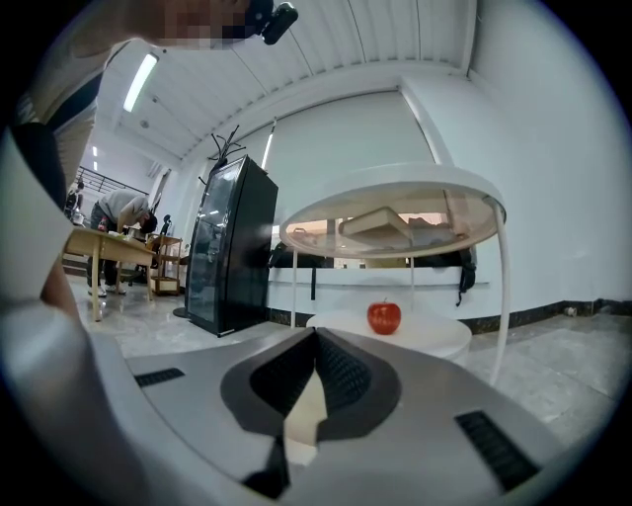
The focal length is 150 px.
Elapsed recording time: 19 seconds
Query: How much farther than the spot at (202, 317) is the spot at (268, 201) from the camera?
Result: 36.8 cm
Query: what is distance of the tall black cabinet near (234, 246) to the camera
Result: 77.7 cm
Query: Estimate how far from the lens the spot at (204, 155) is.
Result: 240.6 cm
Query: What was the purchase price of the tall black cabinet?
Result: The price of the cabinet cannot be determined from the photo.
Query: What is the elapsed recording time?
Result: The elapsed recording time is 19 seconds.
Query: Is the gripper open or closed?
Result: It appears closed.
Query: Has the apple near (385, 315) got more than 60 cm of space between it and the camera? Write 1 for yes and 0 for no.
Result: 0
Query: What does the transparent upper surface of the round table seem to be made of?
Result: It seems to be made of glass or a similar clear material.
